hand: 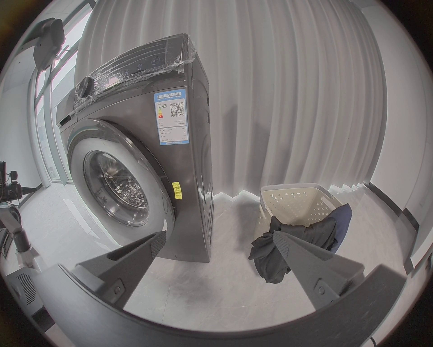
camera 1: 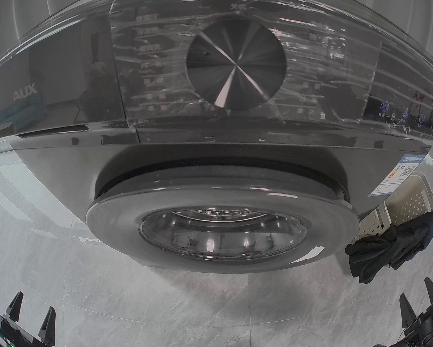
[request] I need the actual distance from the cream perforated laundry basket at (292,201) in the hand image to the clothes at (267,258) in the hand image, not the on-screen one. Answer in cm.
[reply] 34.9
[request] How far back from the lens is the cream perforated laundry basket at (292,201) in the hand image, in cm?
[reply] 56.5
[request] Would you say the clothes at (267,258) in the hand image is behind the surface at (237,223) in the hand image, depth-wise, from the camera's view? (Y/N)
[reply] N
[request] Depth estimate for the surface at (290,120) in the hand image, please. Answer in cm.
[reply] 68.9
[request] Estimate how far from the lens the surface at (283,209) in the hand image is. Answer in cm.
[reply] 59.1
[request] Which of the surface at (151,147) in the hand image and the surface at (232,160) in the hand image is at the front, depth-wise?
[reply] surface at (151,147) in the hand image
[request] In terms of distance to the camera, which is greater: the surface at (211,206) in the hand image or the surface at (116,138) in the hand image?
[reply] surface at (211,206) in the hand image
